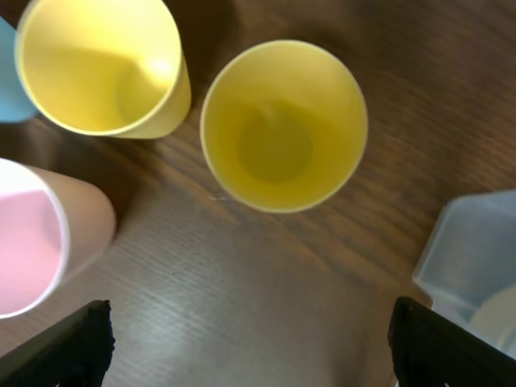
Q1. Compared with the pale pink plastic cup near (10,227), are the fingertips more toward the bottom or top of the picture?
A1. bottom

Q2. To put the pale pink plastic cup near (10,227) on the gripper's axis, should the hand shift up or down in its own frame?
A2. down

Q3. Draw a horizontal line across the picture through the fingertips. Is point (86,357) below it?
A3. yes

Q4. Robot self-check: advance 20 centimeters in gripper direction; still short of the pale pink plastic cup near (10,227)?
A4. no

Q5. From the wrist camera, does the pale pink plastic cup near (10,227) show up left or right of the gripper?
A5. left

